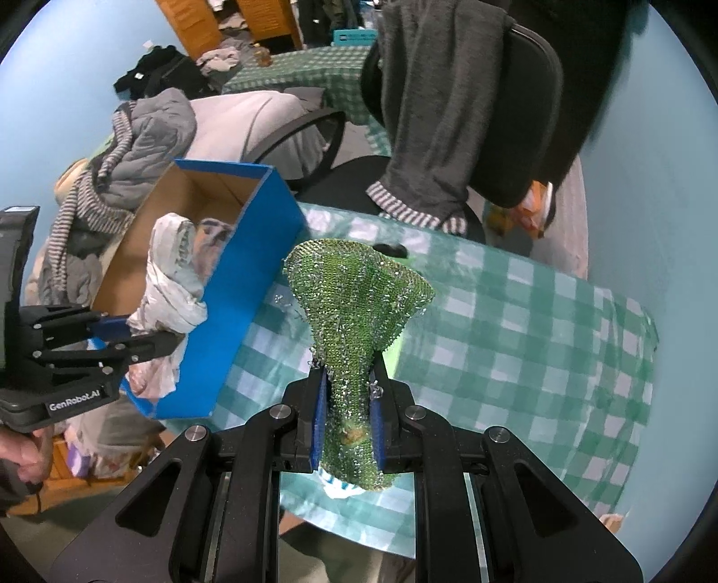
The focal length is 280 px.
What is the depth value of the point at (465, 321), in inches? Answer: 11.5 inches
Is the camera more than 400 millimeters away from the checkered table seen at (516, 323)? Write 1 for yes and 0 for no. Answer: 0
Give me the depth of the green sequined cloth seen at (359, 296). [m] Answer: 0.112 meters
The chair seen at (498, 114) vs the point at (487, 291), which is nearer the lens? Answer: The point at (487, 291)
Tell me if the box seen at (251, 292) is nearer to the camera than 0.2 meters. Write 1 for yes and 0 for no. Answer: 0
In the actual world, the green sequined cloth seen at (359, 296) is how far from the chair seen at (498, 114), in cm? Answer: 47.9 centimeters
